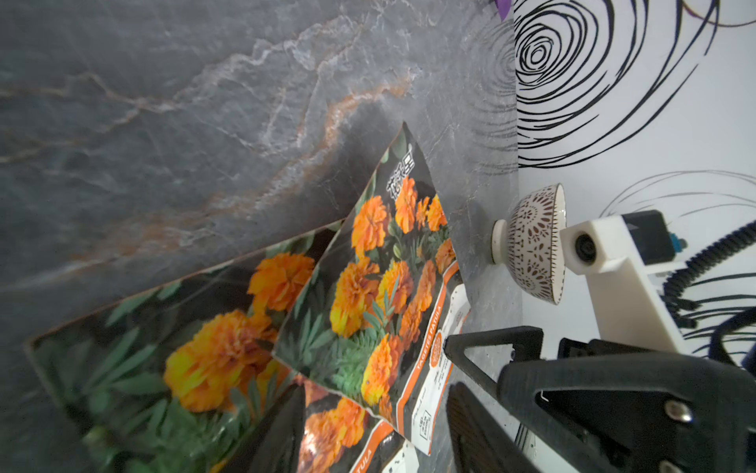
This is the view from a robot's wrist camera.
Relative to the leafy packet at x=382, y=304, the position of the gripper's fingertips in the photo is lower.
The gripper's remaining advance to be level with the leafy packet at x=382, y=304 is 3 cm.
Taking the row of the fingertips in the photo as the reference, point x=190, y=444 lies below it.
